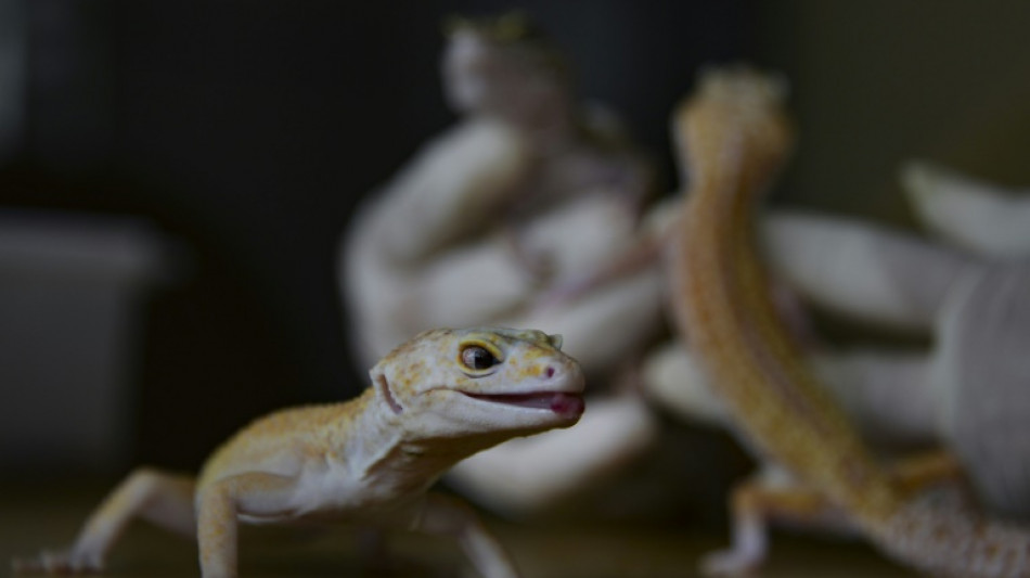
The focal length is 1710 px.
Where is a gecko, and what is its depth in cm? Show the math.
Pixel: (357, 453)
Edge pixels: (18, 570), (582, 375)
Span in the image = sqrt((582 - 18)^2 + (570 - 375)^2) = 597 px
Actual span: about 8.0 cm
Depth = focal length * actual span / span in the image = 1710 * 8.0 / 597 = 22.9 cm
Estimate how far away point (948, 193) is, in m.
0.329
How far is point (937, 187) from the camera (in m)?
0.331
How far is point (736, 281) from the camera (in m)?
0.320
